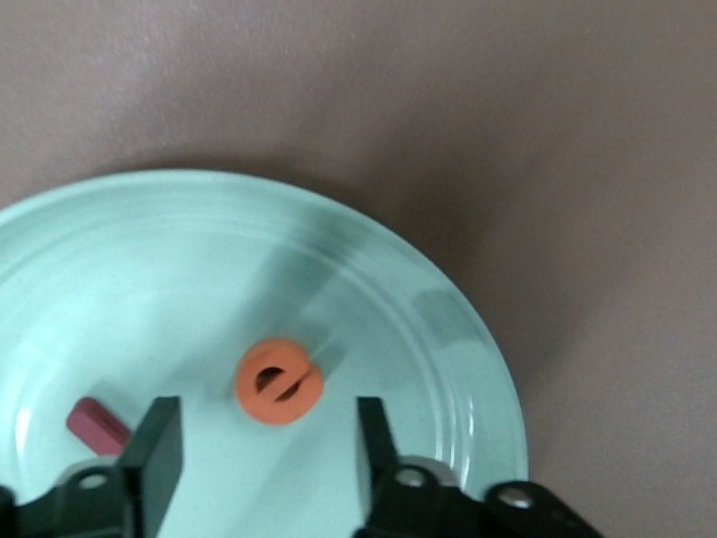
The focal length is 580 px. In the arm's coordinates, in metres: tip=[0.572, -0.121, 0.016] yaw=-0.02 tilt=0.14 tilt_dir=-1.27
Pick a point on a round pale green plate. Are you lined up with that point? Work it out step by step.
Round pale green plate: at (124, 290)
Where the gripper would land: (267, 411)
Offset right in the image ≈ -0.041 m
Offset up in the image ≈ 0.037 m
Image right, in the arm's axes = (cos(yaw), sin(yaw)) = (cos(-0.02), sin(-0.02)) = (1.000, -0.020)
Image up, in the arm's axes = (-sin(yaw), cos(yaw)) = (0.020, 1.000)
Move = offset right · image right + offset up · image up = -0.041 · (1.000, -0.020) + 0.037 · (0.020, 1.000) = (-0.040, 0.038) m
New position = tip + move = (0.572, -0.121) + (-0.040, 0.038) = (0.532, -0.083) m
Distance to move = √((-0.040)² + 0.038²) = 0.055 m
Lined up (within 0.02 m)? 0.055 ≥ 0.02, so no
